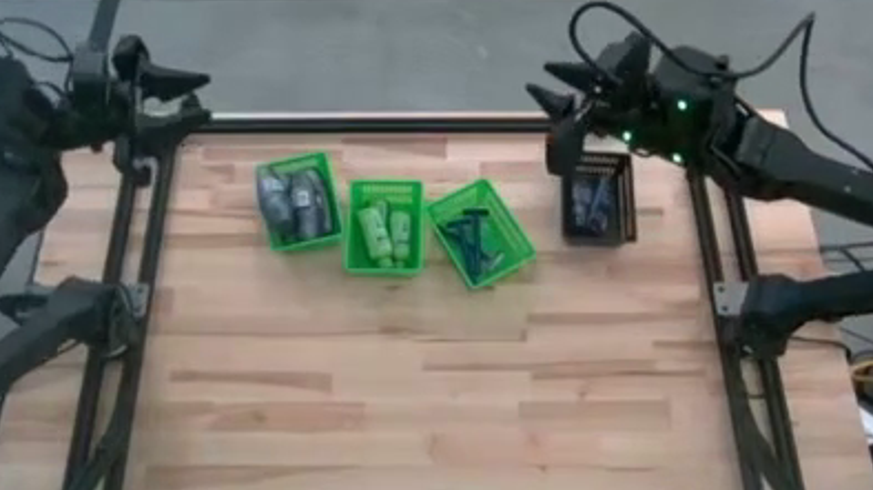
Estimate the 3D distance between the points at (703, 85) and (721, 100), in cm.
2.5
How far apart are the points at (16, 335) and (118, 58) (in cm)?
34.6
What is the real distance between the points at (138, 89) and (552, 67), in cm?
47.5
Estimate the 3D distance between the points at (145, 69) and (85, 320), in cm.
33.8
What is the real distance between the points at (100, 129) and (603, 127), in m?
0.547
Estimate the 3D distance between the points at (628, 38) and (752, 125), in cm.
17.1
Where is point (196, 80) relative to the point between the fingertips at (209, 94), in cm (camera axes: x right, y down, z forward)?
-1.9, -1.7, 1.2
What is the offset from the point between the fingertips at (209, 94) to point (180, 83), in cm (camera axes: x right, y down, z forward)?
-3.7, -1.5, 1.5
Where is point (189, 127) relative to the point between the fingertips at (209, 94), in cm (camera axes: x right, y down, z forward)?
-1.8, 3.9, -1.4
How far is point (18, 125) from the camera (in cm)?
70.7
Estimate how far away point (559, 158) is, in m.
0.750
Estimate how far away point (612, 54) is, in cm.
72.1
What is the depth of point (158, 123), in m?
0.756
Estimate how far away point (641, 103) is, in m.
0.746
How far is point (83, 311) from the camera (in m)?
0.893
